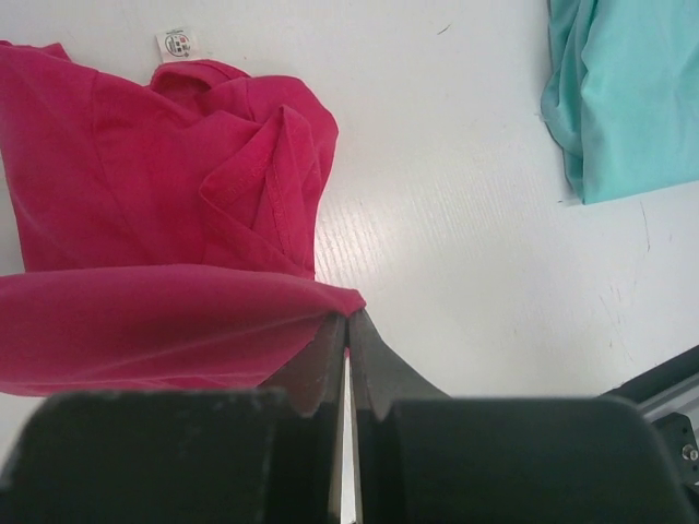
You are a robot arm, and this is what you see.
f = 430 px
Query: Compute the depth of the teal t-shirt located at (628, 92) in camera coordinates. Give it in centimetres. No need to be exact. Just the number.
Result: 33
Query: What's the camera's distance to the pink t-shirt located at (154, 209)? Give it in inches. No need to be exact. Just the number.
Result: 11
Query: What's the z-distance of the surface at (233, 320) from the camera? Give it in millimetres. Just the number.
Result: 139
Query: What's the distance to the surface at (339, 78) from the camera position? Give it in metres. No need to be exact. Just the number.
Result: 0.32
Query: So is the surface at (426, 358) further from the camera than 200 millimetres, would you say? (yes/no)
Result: yes
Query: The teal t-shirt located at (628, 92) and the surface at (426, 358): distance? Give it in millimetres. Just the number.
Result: 266
